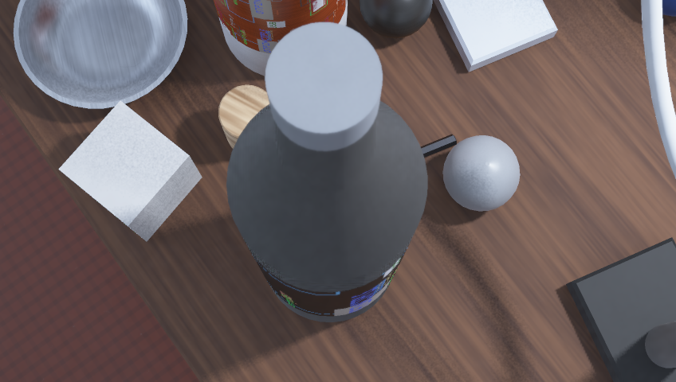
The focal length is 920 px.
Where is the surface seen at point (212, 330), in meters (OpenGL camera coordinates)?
(-0.071, -0.079, -0.518)

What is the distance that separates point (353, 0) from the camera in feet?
1.846

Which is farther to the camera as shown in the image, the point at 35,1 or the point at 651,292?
the point at 35,1

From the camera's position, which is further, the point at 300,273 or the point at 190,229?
the point at 190,229

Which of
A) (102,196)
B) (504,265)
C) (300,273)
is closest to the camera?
(300,273)

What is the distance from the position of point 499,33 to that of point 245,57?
151mm

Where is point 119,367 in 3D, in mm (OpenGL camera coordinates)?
(-282, -228, -1185)

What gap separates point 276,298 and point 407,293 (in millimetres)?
75

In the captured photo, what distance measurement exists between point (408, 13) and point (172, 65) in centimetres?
13.9

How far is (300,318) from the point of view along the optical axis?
0.520 m

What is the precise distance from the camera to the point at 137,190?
1.592ft

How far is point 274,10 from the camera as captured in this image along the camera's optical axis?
0.454 m

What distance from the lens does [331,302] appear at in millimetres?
412

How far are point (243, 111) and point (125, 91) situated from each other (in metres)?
0.081

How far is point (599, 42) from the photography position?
1.828ft

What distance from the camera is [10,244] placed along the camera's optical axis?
4.002 ft

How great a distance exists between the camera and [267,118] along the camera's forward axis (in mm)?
324
